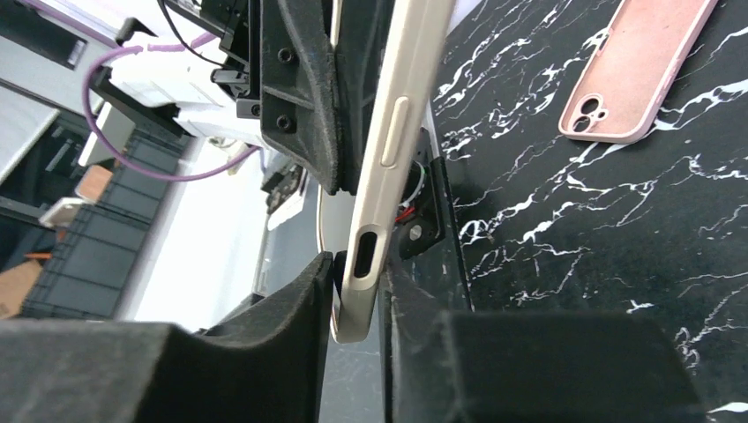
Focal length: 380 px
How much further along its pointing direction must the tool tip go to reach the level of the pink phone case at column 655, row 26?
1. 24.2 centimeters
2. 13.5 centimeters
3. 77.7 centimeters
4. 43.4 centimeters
1. 24.2 centimeters
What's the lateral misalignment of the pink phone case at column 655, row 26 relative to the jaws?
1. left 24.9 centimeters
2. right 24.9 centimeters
2. right 24.9 centimeters
